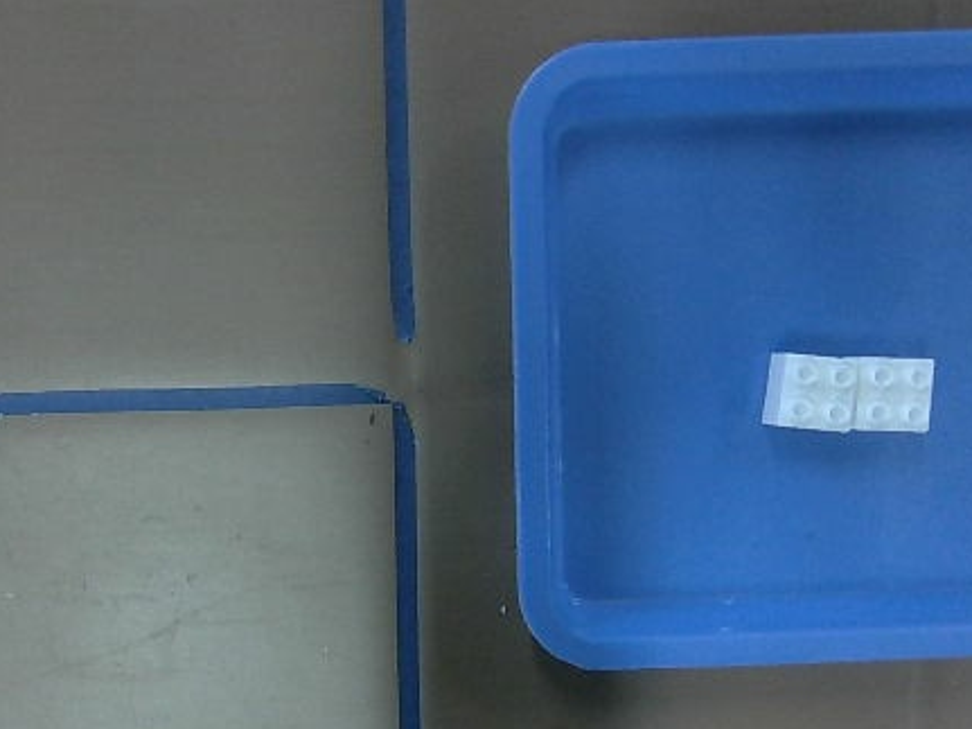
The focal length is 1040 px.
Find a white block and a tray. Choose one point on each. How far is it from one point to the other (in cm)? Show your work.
White block: pixel (810, 387), depth ≈ 46.1 cm
Tray: pixel (729, 201), depth ≈ 46.8 cm
Gap in the image plane ≈ 9.0 cm
Depth gap = 46.8 − 46.1 = 0.7 cm
Distance = √(gap in the image plane² + depth gap²) = √(9.0² + 0.7²) = 9.0 cm
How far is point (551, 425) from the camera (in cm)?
47.3
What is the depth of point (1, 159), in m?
0.47
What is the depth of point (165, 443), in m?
0.48
